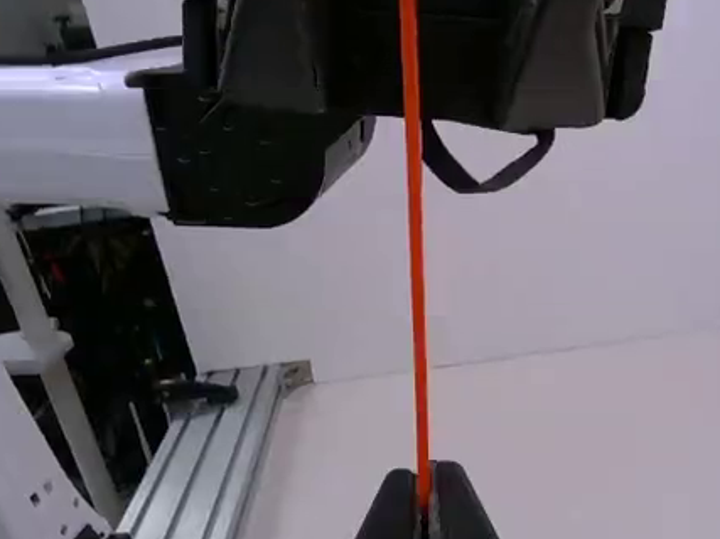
how far away is the surface at (634, 280) from the camera in this shot
Report lengths in inches. No need to be exact. Number only. 33
How far away does the surface at (235, 31) sit from the point where this was shot? Report lengths in inches. No need to be exact. Number only. 4
If I'm looking through this camera, how far away is the surface at (172, 17)? Report lengths in inches. No need to be exact. Number only. 29
